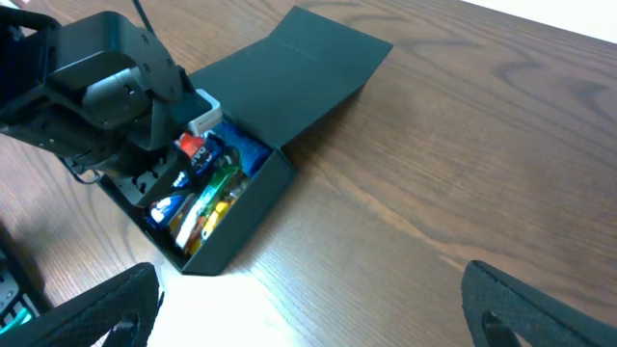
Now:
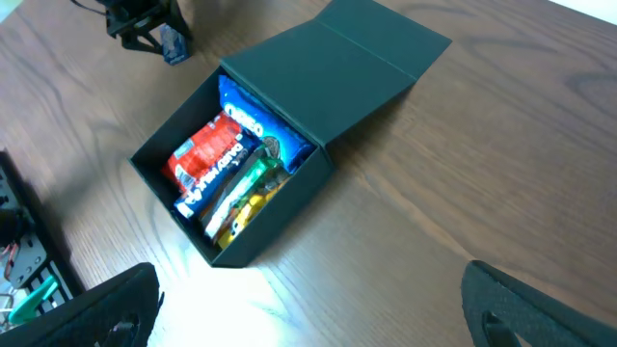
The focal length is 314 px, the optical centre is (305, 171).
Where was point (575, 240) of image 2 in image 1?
[516, 211]
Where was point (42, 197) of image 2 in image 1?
[14, 233]
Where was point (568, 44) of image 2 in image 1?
[492, 40]
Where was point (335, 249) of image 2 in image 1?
[302, 246]
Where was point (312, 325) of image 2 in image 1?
[287, 322]
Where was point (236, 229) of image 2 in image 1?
[205, 237]
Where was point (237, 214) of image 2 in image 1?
[205, 222]
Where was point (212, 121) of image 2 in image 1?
[178, 139]
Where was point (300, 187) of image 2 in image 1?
[263, 190]
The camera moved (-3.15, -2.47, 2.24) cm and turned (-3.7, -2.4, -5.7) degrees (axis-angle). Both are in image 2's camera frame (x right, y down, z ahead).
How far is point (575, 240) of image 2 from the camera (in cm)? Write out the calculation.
In image 1: (516, 211)
Lens distortion: small
With the camera's turn undone = (516, 211) rotated by (3.7, 2.4, 5.7) degrees = (530, 213)
Disparity in x = 530 - 575 = -45 px
Pixels from centre = 530 - 305 = 225 px
Depth = (focal length × move right - pixels from centre × move ahead) / disparity = (314 × (-3.15) - 225 × 2.24) / (-45) = (-989.1 - 504) / (-45) = -1493.1 / (-45) = 33.2 cm
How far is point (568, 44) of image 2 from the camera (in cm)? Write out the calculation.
In image 1: (492, 40)
Lens distortion: small
With the camera's turn undone = (492, 40) rotated by (3.7, 2.4, 5.7) degrees = (530, 33)
Disparity in x = 530 - 568 = -38 px
Pixels from centre = 530 - 305 = 225 px
Depth = (focal length × move right - pixels from centre × move ahead) / disparity = (314 × (-3.15) - 225 × 2.24) / (-38) = (-989.1 - 504) / (-38) = -1493.1 / (-38) = 39.3 cm
